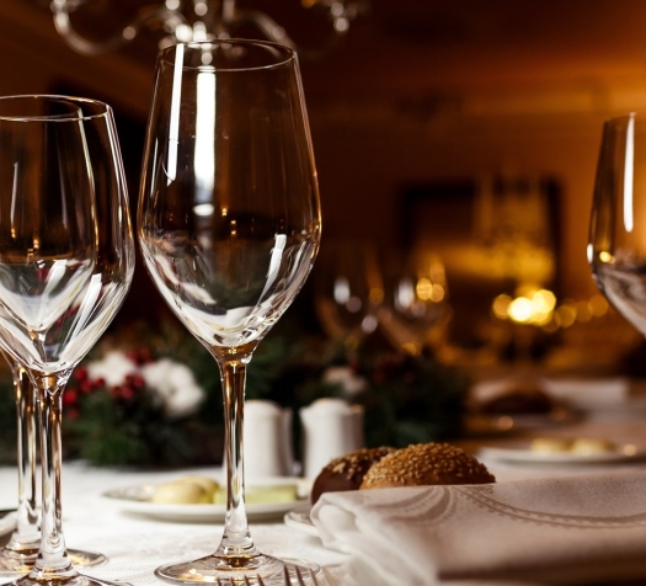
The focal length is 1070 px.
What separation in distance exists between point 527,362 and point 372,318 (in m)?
1.83

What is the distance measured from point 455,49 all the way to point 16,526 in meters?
7.93

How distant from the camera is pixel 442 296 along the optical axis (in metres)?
2.13

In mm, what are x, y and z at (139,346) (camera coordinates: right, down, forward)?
(-265, 77, 1551)

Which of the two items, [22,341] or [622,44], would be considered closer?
[22,341]

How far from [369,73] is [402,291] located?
7357 mm

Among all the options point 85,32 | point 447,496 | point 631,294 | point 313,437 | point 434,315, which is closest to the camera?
point 447,496

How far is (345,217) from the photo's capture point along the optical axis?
35.1ft

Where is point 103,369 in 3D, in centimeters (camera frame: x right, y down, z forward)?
(-30, 10, 145)

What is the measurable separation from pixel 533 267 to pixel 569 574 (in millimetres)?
9899

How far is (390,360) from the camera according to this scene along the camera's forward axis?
1.61m

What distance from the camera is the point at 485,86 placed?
382 inches

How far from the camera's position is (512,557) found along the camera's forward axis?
0.50m

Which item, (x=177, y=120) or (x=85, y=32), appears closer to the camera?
(x=177, y=120)

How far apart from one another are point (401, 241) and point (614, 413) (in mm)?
8764

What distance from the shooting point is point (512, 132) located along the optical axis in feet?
34.1

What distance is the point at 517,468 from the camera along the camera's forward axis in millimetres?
1293

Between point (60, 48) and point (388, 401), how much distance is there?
6.14 m

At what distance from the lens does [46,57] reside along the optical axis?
6.93 meters

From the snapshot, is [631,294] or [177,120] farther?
[631,294]

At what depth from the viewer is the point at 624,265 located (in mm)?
867

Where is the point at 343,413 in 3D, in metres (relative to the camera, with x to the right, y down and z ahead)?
(0.02, 0.13, 1.20)

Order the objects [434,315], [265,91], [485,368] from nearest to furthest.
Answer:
[265,91] < [434,315] < [485,368]
